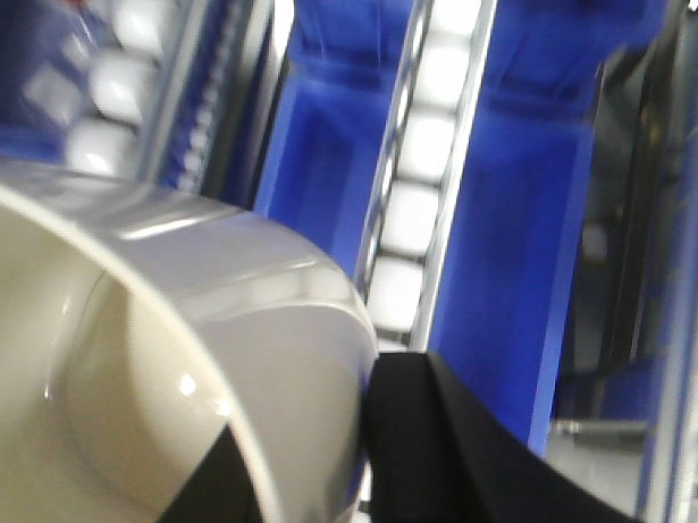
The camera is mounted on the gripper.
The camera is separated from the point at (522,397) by 64.6 centimetres.
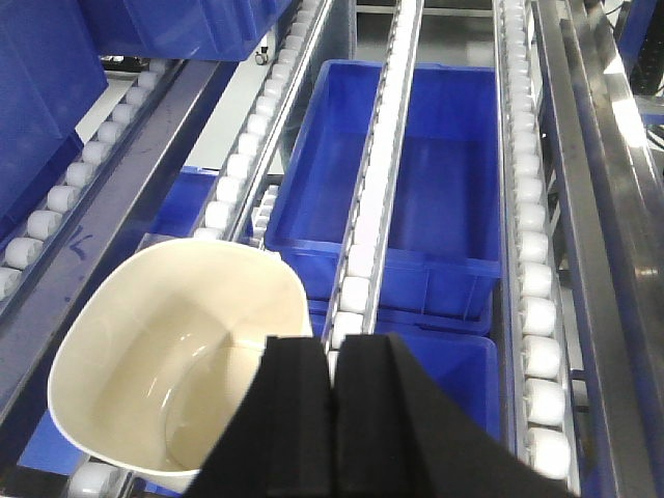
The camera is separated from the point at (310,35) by 71.6 centimetres.
